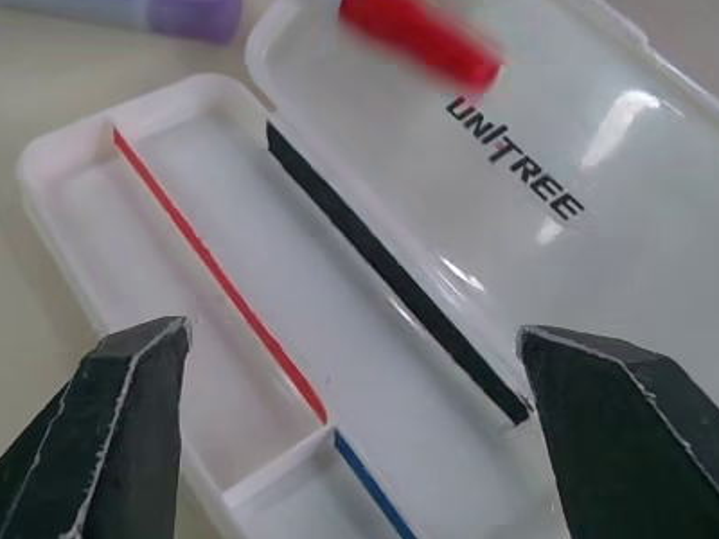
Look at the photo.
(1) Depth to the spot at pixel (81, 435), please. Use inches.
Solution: I'd say 2.6 inches.
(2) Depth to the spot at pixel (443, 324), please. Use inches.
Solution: I'd say 8.5 inches.
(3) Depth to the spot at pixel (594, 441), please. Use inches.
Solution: I'd say 3.4 inches.
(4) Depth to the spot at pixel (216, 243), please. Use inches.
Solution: I'd say 9.0 inches.
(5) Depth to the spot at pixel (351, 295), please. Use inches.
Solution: I'd say 8.7 inches.
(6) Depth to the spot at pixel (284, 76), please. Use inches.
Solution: I'd say 10.0 inches.
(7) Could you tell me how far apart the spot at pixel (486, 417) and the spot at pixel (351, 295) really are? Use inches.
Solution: They're about 2.1 inches apart.
